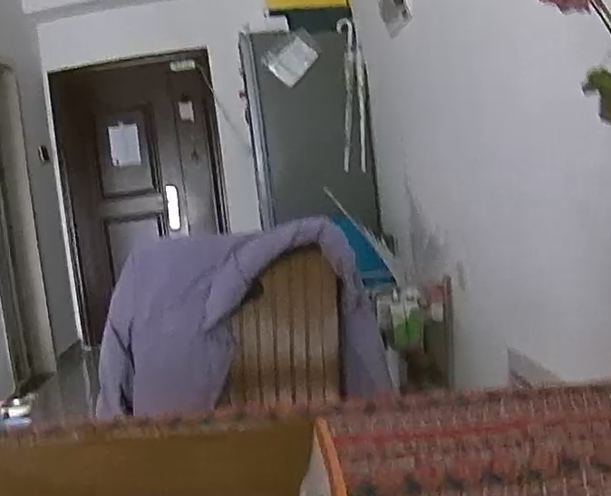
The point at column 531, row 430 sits 0.62 m from the camera.
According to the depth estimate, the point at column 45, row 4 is 4.31 m from the camera.
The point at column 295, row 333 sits 1.28 m from the camera.
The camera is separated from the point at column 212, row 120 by 4.84 m.
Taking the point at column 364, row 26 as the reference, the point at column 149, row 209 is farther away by 1.85 m.
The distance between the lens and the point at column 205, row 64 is 4.81 m.
